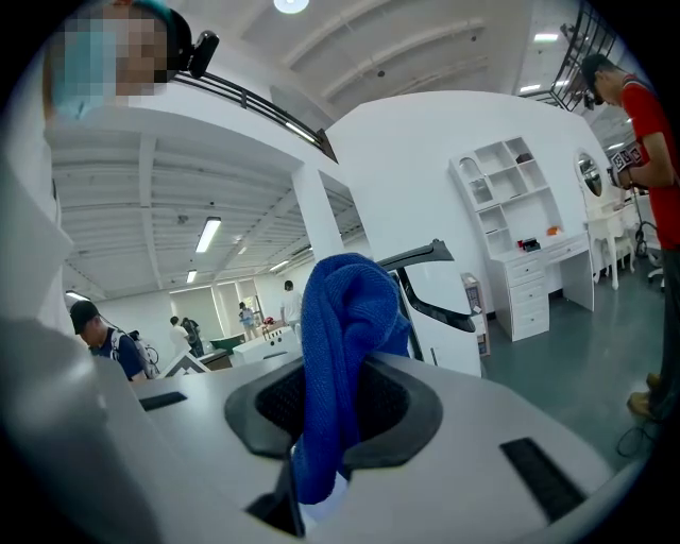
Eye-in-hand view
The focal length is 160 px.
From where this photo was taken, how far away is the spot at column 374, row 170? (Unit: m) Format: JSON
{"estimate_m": 2.04}
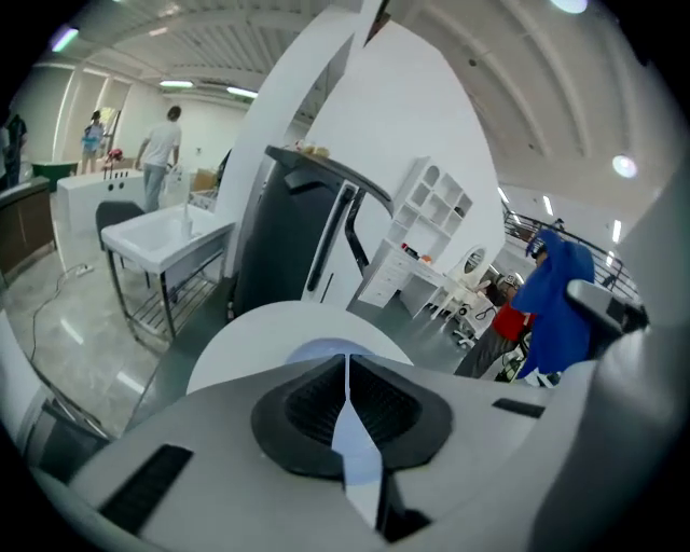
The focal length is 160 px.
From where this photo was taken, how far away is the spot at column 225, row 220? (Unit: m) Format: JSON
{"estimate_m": 0.96}
